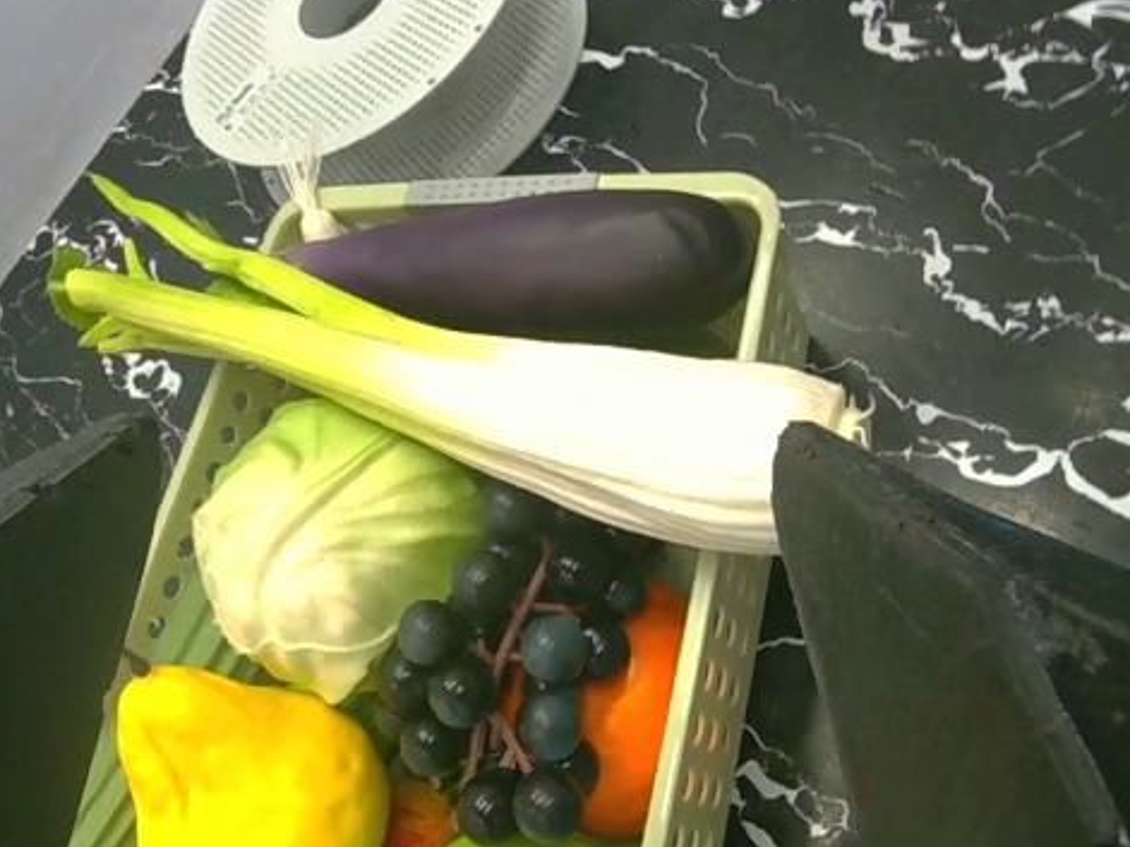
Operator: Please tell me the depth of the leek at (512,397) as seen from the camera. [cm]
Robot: Roughly 26.5 centimetres.
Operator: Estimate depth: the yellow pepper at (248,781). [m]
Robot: That's 0.288 metres.
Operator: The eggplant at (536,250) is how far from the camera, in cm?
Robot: It's 32.9 centimetres away.
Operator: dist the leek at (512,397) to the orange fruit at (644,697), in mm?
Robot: About 98 millimetres.
